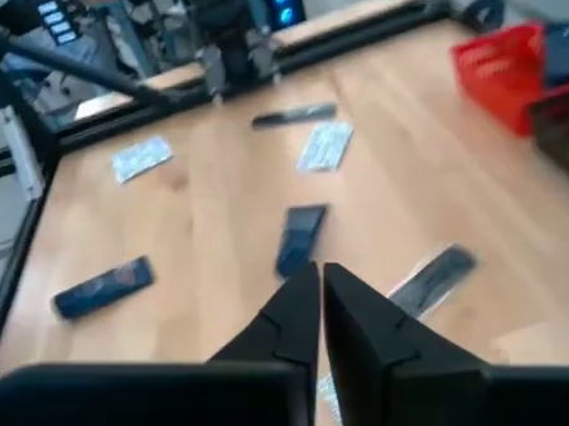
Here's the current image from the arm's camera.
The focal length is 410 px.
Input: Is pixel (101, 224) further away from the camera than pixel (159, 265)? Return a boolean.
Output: true
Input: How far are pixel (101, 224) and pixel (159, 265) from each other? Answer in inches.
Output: That's roughly 5 inches.
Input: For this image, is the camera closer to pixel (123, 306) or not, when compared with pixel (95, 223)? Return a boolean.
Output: true
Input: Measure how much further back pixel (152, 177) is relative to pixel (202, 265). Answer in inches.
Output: Approximately 6 inches.
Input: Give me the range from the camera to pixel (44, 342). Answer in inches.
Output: About 17 inches from the camera.
